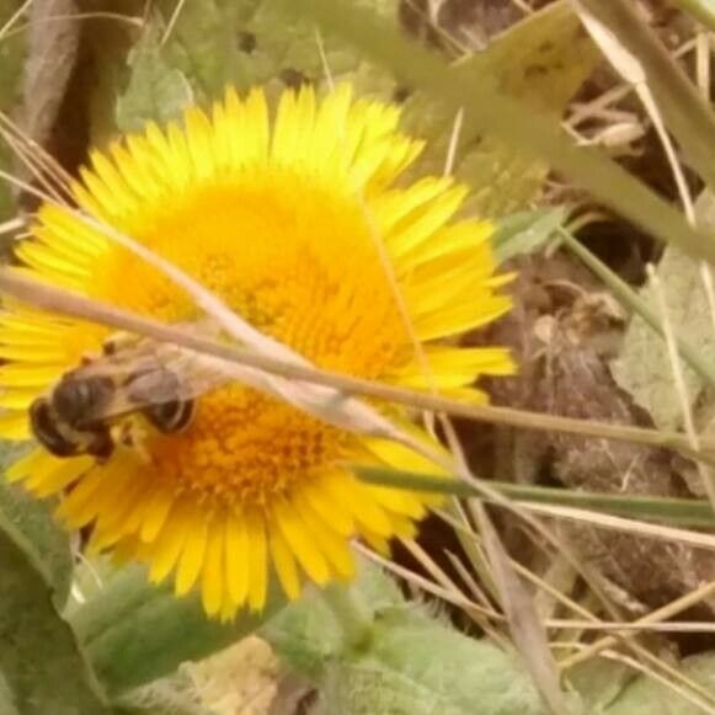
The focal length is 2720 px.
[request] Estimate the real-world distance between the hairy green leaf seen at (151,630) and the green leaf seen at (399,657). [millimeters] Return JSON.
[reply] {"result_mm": 16}
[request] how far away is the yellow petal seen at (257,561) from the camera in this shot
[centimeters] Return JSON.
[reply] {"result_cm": 14.6}
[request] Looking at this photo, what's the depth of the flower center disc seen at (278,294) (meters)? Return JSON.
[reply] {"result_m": 0.143}
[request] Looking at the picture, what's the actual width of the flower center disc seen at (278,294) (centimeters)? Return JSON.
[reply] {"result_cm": 1.8}
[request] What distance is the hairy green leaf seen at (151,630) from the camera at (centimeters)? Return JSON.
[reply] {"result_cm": 16.1}
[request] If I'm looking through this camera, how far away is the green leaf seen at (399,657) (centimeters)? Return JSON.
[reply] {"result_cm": 16.6}
